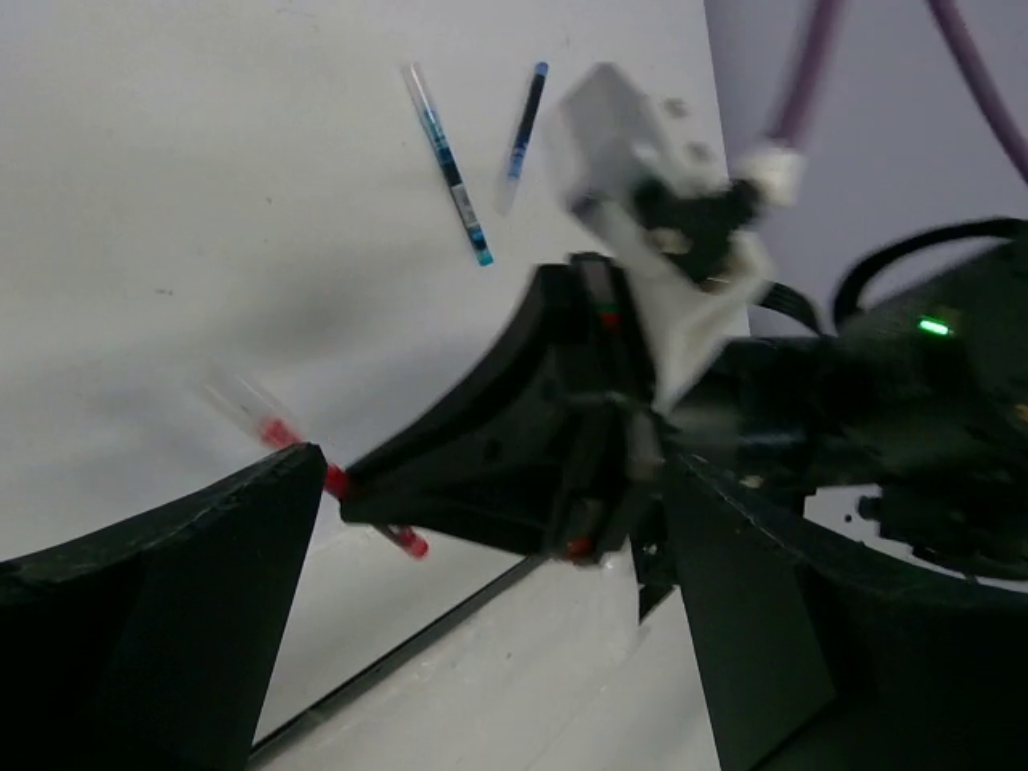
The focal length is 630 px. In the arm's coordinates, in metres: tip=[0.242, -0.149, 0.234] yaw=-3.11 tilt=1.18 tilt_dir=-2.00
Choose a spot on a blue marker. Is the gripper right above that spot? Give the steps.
Blue marker: at (412, 73)
Going straight down, the gripper lands at: (163, 453)
Error right in the picture ~ 0.135 m
Error up in the picture ~ 0.252 m
Picture right, in the arm's axes = (cos(yaw), sin(yaw)) = (cos(-3.11), sin(-3.11)) = (-1.000, -0.032)
Picture up, in the arm's axes = (-sin(yaw), cos(yaw)) = (0.032, -1.000)
Move = error right * picture right + error up * picture up = 0.135 * (-1.000, -0.032) + 0.252 * (0.032, -1.000) = (-0.127, -0.256) m
Goal = tip + move = (0.242, -0.149) + (-0.127, -0.256) = (0.115, -0.405) m
Distance to move = sqrt((-0.127)**2 + (-0.256)**2) = 0.286 m
Lined up (within 0.02 m)? 0.286 >= 0.02, so no
